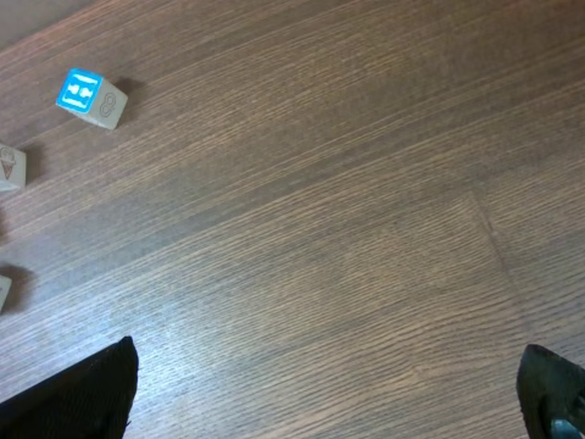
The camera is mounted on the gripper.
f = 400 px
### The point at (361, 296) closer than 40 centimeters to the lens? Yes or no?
yes

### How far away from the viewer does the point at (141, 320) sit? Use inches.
11.4 inches

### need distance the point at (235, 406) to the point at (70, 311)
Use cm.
14.3 centimeters

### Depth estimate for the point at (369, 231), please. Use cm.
26.3 centimeters

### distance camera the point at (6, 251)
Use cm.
32.7 centimeters

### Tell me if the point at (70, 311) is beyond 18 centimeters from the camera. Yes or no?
yes

